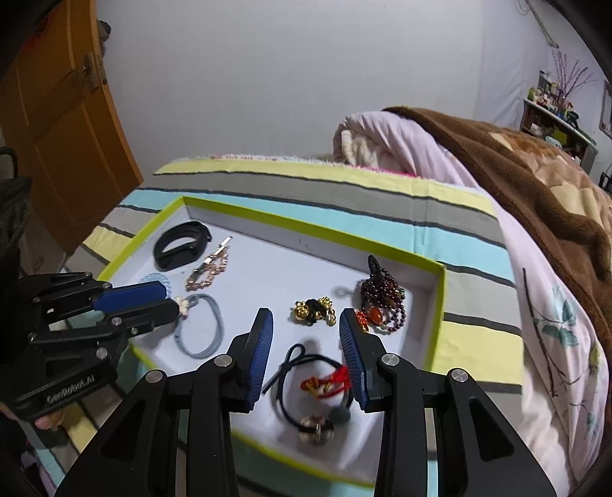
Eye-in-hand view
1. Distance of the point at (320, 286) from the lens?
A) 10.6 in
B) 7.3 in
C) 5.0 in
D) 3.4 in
B
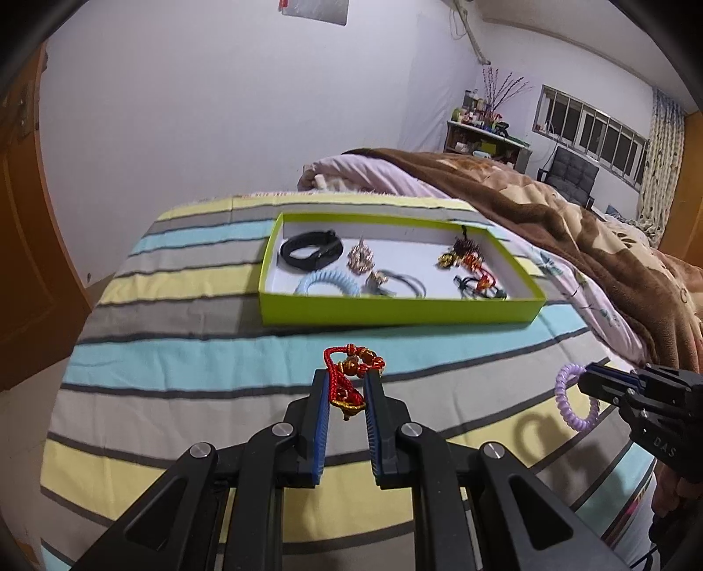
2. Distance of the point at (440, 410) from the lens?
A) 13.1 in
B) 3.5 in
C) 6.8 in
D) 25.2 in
C
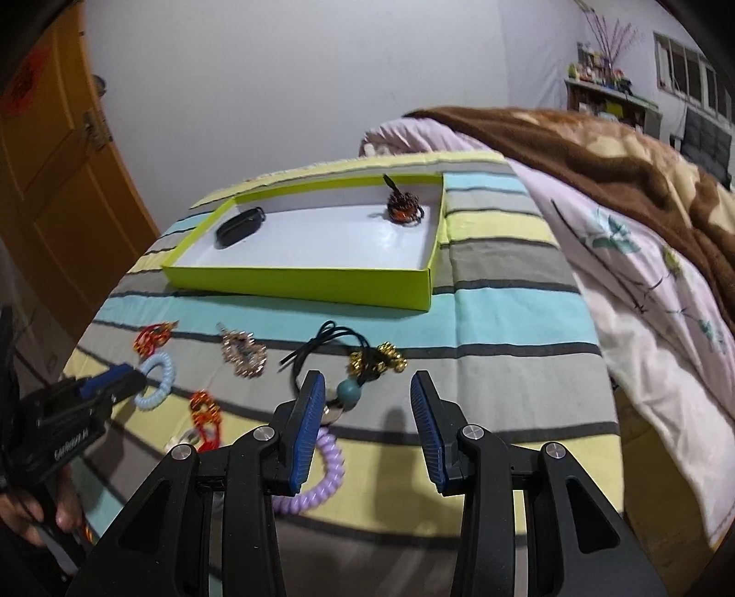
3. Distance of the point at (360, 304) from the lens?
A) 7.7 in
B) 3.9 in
A
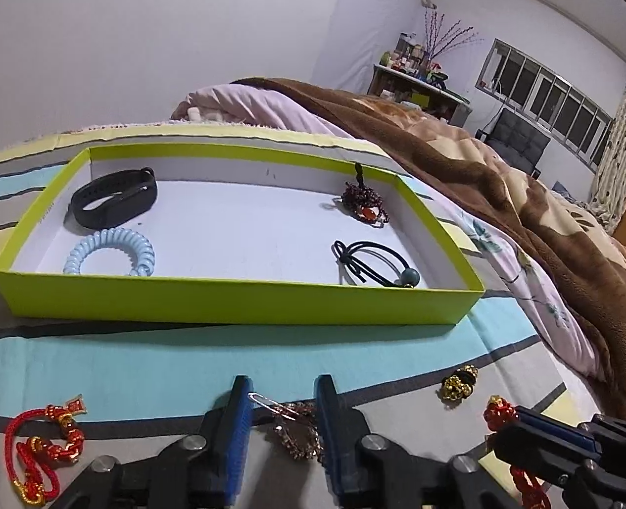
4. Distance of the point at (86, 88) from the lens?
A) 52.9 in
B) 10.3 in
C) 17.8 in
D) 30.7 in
D
